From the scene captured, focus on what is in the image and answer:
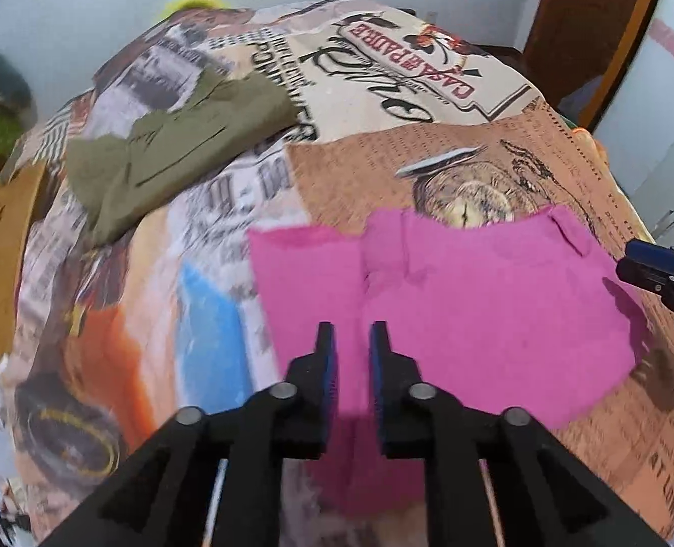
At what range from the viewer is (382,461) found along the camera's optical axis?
0.124 metres

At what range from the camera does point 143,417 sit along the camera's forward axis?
0.566 ft

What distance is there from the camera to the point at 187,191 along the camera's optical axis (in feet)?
0.911

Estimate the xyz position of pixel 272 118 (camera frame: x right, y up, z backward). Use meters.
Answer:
(-0.066, 0.153, -0.276)

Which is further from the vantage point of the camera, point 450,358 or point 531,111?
point 531,111

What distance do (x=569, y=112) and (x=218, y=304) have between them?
1.917m

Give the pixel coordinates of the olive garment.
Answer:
(171, 151)

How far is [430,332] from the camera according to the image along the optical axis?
0.515 ft

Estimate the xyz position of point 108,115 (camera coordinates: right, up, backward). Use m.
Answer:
(-0.401, 0.261, -0.373)

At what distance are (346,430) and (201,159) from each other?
0.881ft

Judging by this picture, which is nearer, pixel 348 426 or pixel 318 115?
pixel 348 426

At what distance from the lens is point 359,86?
0.343 meters

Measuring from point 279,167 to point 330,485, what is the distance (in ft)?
0.867

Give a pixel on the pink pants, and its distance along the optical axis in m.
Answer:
[453,312], 0.162 m

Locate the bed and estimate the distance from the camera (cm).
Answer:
[377, 91], 33.6 cm

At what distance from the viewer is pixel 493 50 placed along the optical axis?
5.136 feet

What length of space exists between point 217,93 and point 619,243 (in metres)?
0.543

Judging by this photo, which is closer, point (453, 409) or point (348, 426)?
point (453, 409)

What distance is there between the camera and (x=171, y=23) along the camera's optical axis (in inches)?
16.65

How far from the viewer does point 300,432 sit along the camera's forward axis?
0.068 m
